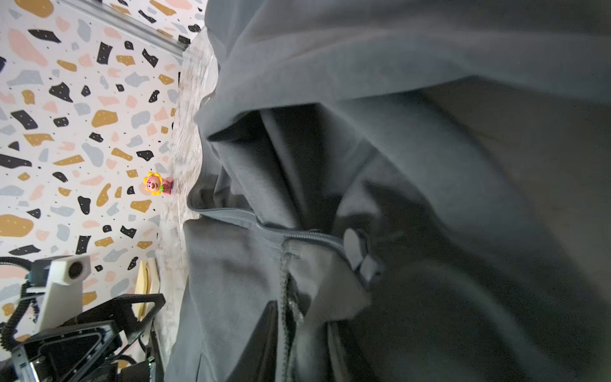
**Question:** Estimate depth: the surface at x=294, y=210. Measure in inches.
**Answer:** 4.8

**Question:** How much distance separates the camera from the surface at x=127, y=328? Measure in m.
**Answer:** 0.311

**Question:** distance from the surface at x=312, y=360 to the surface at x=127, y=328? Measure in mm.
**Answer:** 378

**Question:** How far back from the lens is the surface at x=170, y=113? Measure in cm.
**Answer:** 69.6

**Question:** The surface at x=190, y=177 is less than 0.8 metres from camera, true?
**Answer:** Yes

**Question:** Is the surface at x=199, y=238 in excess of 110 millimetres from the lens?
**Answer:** Yes

